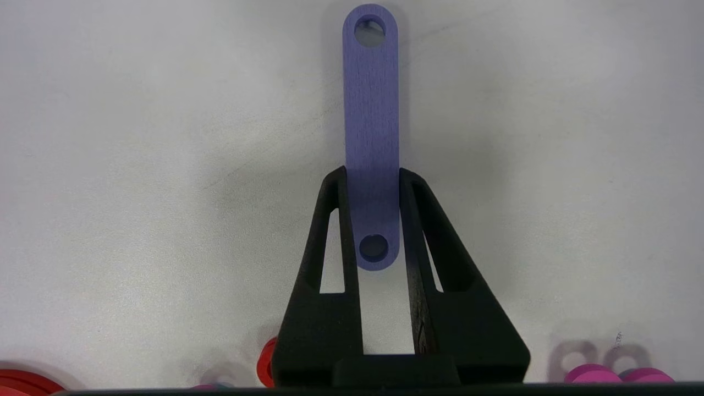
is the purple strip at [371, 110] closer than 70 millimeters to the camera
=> no
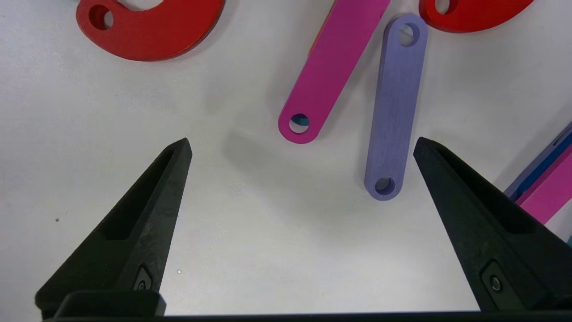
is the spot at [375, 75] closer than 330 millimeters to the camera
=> yes
